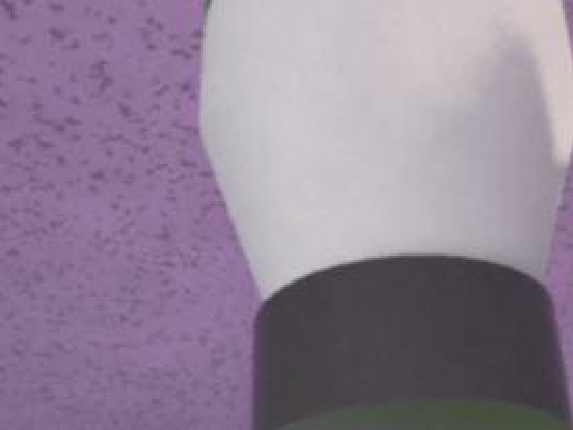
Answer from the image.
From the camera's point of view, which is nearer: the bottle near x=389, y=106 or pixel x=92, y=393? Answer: The bottle near x=389, y=106
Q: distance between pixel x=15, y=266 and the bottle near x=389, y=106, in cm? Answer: 24.9 centimetres
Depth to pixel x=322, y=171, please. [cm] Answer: 8.5 centimetres
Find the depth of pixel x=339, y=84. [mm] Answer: 85 millimetres
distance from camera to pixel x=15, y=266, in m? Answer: 0.312 metres
